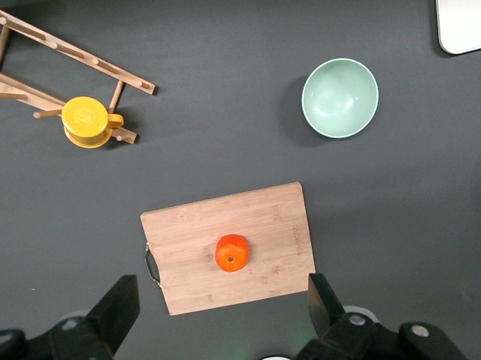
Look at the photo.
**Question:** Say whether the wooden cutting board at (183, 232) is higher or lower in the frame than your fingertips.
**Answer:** Higher.

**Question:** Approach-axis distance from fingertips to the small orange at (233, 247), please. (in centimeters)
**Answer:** 38 cm.

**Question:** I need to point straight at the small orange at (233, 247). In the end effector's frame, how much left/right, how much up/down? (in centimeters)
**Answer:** Left: 1 cm, then down: 9 cm.

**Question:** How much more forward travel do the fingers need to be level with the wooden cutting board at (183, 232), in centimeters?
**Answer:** 43 cm.

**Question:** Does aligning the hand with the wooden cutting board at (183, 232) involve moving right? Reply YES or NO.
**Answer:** NO.

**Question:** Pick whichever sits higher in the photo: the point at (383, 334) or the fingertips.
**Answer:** The fingertips.

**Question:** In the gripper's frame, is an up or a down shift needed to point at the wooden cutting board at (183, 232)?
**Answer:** Down.

